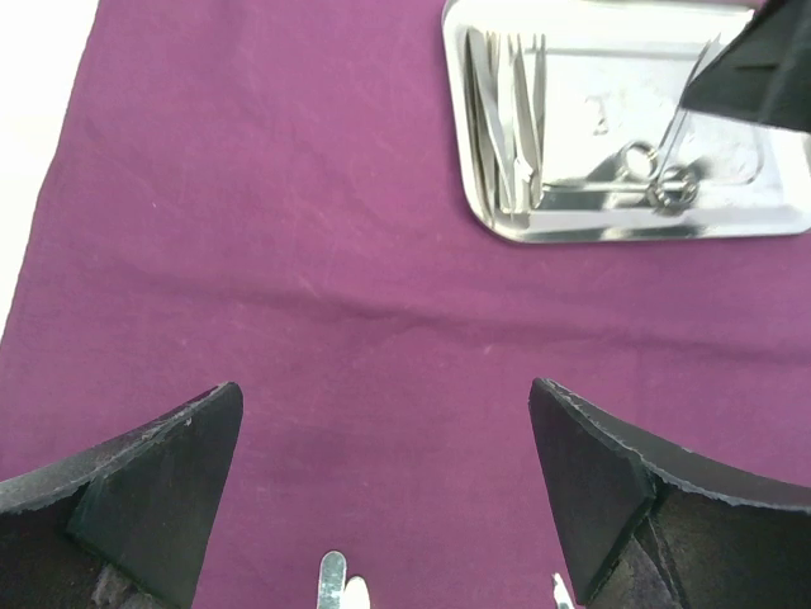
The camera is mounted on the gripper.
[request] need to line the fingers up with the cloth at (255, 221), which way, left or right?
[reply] left
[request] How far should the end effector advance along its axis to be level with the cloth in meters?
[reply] ~0.116 metres
